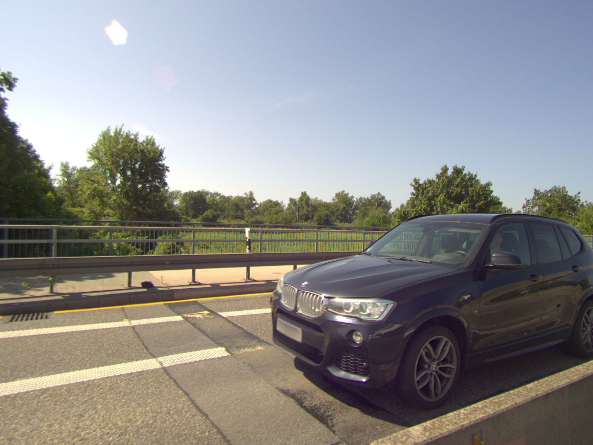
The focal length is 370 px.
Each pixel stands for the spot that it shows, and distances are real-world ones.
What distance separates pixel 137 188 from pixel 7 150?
44.6 metres

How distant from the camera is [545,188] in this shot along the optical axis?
43.3 metres

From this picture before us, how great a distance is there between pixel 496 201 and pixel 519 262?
27.5 metres

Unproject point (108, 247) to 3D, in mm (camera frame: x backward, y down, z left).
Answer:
(-12149, 832, 6370)

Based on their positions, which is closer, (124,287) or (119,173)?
(124,287)

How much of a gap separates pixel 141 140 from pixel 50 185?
40.4 metres

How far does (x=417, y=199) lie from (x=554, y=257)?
27.6m

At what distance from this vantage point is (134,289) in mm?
7005

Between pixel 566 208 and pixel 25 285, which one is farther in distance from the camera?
pixel 566 208

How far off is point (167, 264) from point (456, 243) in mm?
5422

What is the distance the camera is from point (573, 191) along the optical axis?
44.9 meters

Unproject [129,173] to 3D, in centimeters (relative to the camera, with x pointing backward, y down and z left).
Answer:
(-5189, -681, 2396)

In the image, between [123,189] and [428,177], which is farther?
[123,189]

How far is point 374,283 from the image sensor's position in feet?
12.5

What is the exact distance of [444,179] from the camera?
28998 mm

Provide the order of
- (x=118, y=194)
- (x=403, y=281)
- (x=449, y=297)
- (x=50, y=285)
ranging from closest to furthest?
(x=449, y=297) → (x=403, y=281) → (x=50, y=285) → (x=118, y=194)

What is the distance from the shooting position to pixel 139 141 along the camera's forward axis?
172 feet

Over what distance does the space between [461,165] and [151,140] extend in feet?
131

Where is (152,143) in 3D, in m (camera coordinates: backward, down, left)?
(-52.97, -11.06, 21.14)

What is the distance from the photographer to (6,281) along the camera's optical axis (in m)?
7.29

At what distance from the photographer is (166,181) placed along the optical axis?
175ft

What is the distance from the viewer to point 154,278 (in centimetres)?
819

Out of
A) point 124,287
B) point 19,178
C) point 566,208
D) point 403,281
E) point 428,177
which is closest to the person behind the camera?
point 403,281
